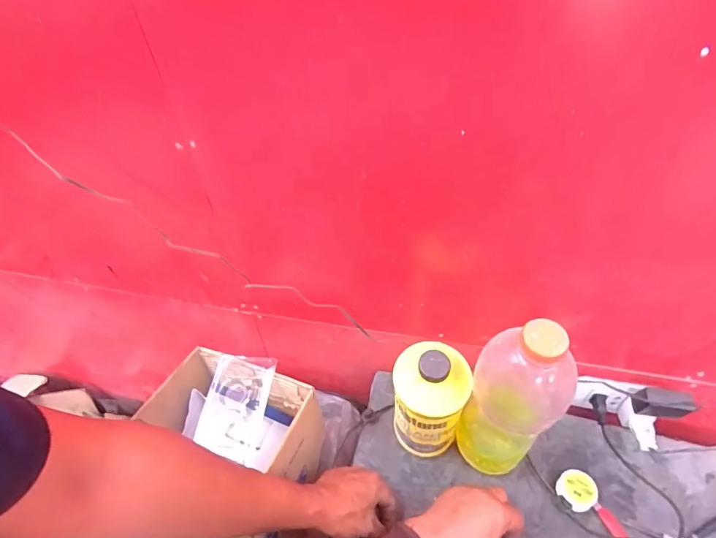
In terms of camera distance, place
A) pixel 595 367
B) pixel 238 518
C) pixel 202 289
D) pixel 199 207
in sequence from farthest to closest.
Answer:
pixel 202 289, pixel 595 367, pixel 199 207, pixel 238 518

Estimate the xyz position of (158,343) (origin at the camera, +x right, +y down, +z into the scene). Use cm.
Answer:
(-39.4, 14.6, 82.6)

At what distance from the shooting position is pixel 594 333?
0.526 meters

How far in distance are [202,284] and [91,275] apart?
0.643 feet

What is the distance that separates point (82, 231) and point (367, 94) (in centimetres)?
52.7

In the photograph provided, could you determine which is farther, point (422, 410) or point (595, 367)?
point (595, 367)

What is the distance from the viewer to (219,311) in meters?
0.677

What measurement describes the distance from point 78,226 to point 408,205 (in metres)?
0.491

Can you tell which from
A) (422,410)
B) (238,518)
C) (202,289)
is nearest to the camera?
(238,518)

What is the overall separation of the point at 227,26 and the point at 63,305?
72.4cm

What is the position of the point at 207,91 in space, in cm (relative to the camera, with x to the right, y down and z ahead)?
(-13.1, -15.4, 36.4)

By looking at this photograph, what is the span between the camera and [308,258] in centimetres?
54.6

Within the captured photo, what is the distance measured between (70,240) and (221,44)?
48.9 cm

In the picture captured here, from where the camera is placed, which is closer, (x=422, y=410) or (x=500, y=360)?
(x=500, y=360)

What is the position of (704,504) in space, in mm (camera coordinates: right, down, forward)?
(441, 299, 533)

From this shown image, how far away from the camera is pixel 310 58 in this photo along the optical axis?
24.3 cm

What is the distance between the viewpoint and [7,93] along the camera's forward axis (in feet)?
1.387

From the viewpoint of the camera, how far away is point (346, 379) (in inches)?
30.00

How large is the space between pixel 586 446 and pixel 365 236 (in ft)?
1.432

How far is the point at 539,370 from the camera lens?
387 mm

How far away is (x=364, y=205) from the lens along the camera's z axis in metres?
0.446

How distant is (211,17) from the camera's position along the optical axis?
0.278 m

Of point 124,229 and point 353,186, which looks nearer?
point 353,186
